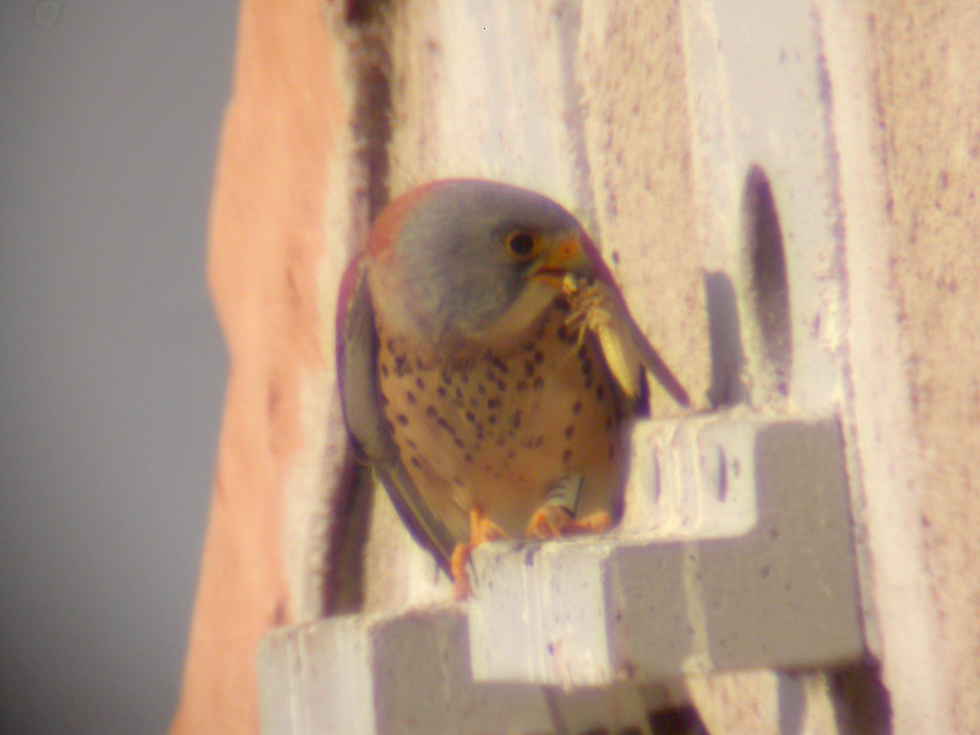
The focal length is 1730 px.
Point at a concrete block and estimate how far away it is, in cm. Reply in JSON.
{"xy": [690, 571], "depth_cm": 88.9}
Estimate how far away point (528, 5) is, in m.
1.30
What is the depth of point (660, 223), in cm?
115.5
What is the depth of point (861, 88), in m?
0.94
